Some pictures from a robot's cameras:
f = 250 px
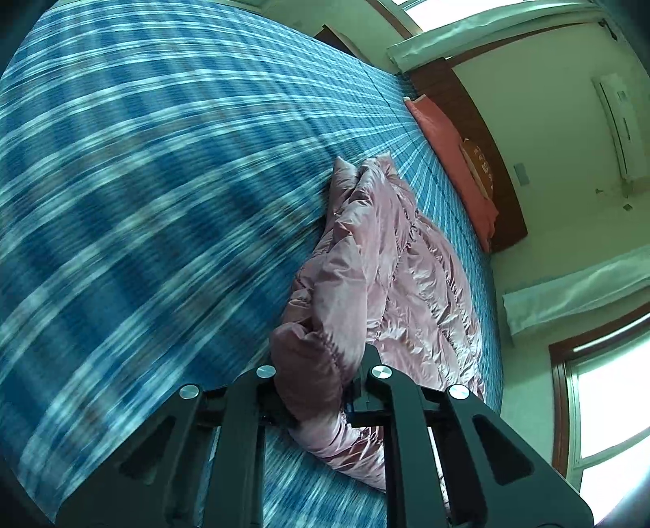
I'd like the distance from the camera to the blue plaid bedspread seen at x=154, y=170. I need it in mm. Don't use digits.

One hundred thirteen millimetres

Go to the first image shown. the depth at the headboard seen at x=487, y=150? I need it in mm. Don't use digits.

One thousand three hundred seventy-four millimetres

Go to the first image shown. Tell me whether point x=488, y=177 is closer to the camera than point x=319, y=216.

No

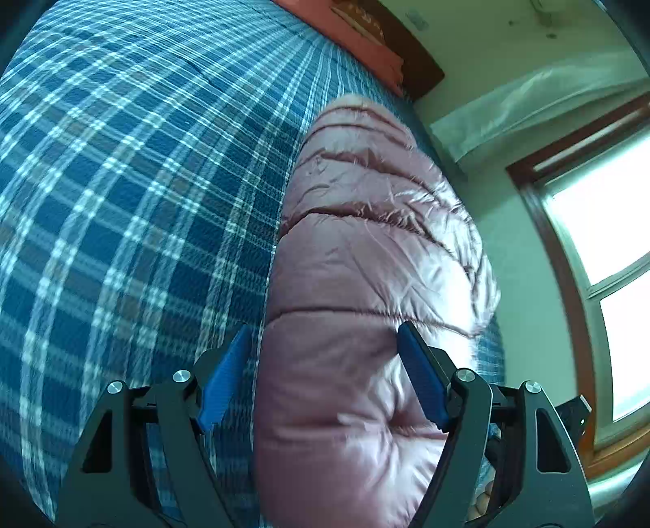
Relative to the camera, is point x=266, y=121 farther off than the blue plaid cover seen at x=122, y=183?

Yes

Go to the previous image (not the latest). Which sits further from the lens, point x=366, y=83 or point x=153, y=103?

Point x=366, y=83

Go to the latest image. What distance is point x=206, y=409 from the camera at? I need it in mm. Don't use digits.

Sixty-one millimetres

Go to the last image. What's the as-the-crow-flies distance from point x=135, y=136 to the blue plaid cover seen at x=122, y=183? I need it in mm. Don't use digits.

Forty-five millimetres

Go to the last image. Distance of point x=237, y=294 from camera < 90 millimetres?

No

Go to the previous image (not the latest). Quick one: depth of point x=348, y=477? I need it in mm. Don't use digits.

One hundred forty-four millimetres

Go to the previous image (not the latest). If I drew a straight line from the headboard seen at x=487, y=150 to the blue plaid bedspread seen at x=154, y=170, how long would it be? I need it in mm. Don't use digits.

One thousand nine hundred forty-five millimetres

